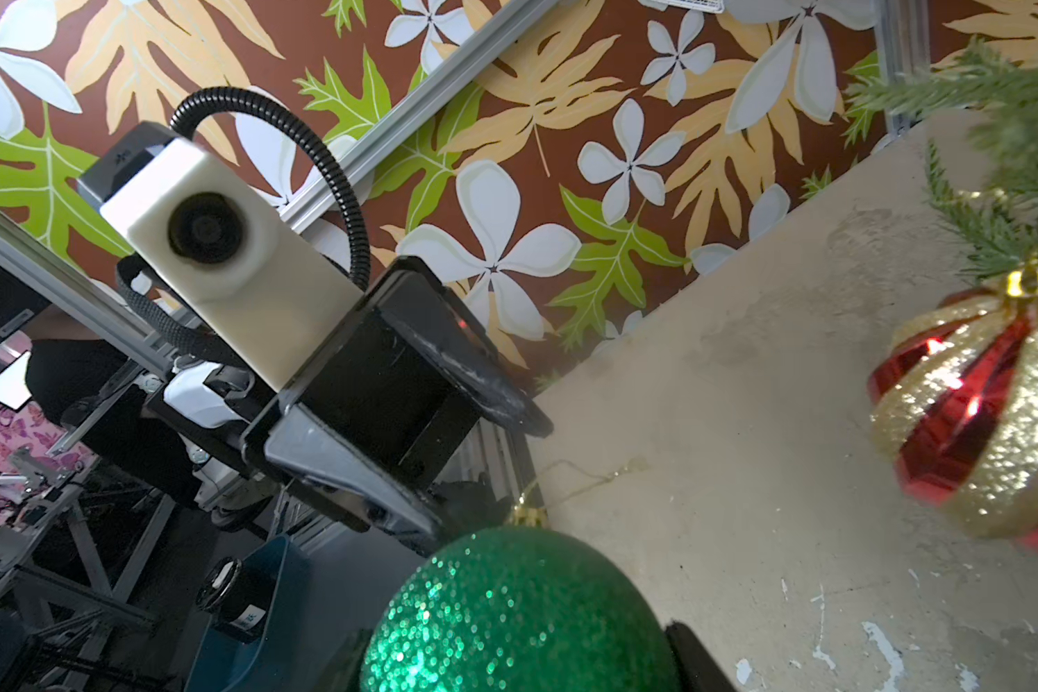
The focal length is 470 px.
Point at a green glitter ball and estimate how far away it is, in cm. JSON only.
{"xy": [521, 684], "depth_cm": 6.5}
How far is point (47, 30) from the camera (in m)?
0.46
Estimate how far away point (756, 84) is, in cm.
62.6
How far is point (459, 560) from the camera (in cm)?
7.9
